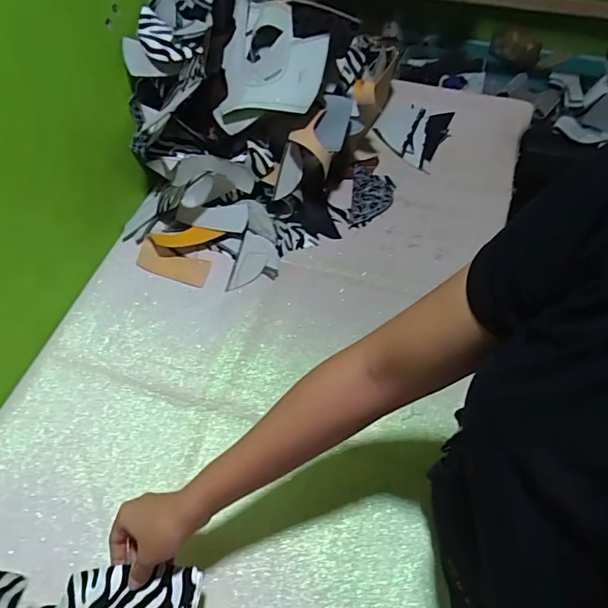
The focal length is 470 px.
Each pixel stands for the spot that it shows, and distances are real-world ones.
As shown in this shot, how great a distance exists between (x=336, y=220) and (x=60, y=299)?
446mm

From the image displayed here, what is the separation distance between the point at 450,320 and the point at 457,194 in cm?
56.7

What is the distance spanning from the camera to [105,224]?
30.22 inches

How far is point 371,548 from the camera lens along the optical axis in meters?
0.536

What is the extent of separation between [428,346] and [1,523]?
1.773 feet

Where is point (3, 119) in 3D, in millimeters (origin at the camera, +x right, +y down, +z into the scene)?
(-364, -223, 574)

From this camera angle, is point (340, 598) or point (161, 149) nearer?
point (340, 598)

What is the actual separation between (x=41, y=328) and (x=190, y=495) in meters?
0.396

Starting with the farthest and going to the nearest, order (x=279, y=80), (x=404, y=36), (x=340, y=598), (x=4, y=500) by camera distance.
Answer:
(x=404, y=36) > (x=279, y=80) > (x=4, y=500) > (x=340, y=598)

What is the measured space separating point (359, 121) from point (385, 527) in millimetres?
608

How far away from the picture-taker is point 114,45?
0.691 m

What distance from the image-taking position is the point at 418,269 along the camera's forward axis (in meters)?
0.744

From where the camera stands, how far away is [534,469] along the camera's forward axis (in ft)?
0.768

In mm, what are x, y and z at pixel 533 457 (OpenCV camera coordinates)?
(114, 76, 236)

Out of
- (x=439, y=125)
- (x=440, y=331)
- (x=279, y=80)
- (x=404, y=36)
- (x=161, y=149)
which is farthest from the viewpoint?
(x=404, y=36)

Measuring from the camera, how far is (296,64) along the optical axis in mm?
654

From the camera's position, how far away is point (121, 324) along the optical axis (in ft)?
2.308

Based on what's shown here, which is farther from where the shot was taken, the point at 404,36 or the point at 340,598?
the point at 404,36

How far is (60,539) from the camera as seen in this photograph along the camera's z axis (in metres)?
0.548

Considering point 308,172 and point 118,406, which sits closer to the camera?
point 118,406

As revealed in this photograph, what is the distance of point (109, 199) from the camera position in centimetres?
76.9

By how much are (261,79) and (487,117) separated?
1.650 ft

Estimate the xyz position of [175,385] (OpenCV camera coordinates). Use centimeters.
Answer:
(-17.6, 11.2, 64.8)
